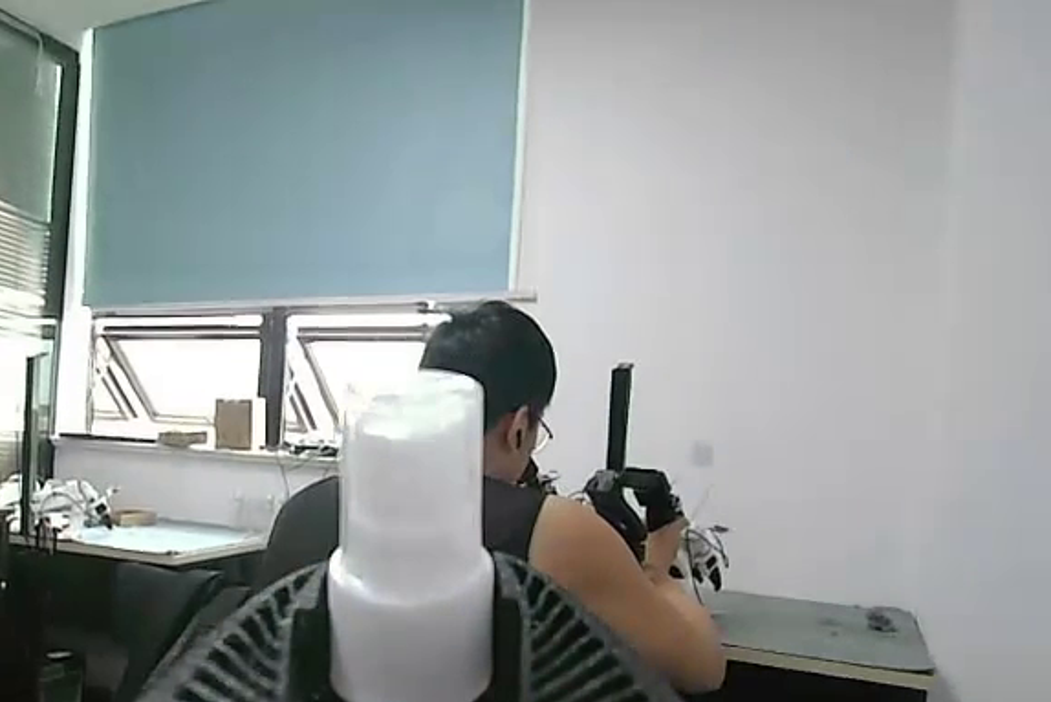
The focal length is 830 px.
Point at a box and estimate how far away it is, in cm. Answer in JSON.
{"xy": [238, 420], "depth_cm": 274.7}
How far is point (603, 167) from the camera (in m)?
2.091
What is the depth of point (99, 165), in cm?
297.0
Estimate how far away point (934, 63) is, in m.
1.776
